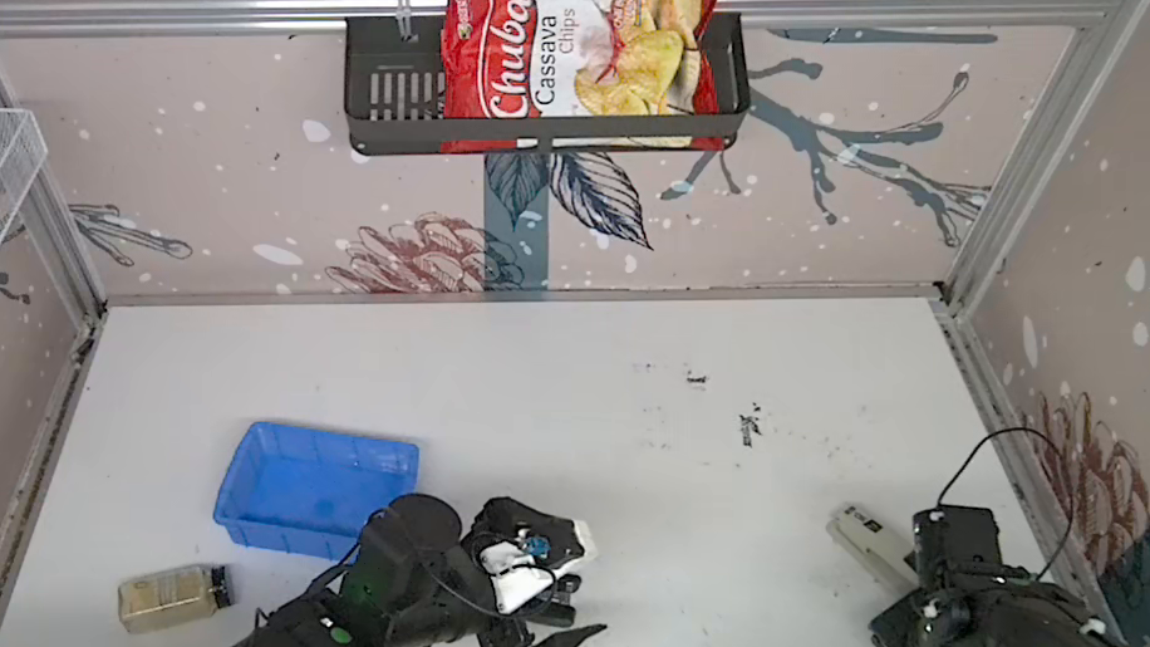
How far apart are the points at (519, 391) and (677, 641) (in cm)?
35.7
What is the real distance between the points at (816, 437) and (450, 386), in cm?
44.5
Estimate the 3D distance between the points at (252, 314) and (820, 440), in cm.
74.4
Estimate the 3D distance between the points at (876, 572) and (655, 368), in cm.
35.0
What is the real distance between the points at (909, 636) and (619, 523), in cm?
31.7
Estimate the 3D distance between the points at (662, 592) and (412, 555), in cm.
42.1
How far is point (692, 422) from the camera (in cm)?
110.5
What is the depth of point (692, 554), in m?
0.983
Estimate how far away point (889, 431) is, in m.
1.086
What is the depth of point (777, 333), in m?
1.195
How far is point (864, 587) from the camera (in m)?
0.964
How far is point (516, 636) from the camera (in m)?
0.702
